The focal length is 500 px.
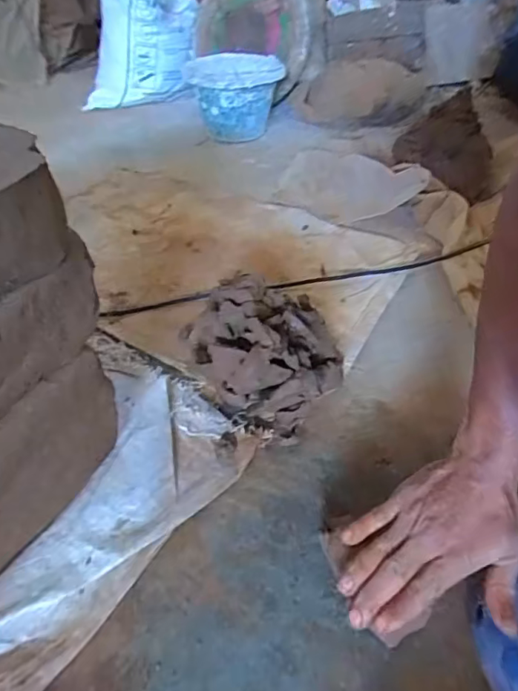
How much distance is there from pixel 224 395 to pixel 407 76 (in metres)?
1.161

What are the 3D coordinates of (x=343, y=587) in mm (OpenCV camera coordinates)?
(73, 208, 449)

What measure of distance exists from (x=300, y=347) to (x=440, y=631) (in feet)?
1.030

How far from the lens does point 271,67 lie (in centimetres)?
119.2

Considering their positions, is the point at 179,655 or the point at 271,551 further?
the point at 271,551

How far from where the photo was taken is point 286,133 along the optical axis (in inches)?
48.16

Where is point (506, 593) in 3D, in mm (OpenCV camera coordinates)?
(199, 199, 423)

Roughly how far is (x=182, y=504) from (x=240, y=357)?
0.170 m

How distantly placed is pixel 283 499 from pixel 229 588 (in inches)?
4.26

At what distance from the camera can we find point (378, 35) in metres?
1.327

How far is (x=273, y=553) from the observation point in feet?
1.710

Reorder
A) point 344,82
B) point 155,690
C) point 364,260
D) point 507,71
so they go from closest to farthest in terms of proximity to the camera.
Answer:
point 155,690 → point 364,260 → point 507,71 → point 344,82

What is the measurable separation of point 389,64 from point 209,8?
0.536 m

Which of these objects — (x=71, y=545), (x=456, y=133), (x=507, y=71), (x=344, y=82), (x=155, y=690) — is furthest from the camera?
(x=344, y=82)

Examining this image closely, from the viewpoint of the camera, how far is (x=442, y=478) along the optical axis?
0.483m

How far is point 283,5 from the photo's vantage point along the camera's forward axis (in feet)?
4.130

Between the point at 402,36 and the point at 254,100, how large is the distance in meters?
0.543

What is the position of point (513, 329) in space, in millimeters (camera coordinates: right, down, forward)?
(223, -14, 445)

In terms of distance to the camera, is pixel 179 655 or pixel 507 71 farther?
pixel 507 71

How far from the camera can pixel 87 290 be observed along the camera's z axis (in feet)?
1.387

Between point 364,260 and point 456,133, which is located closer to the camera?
point 364,260

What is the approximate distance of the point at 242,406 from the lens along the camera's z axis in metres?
0.641

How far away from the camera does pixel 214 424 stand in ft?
2.045
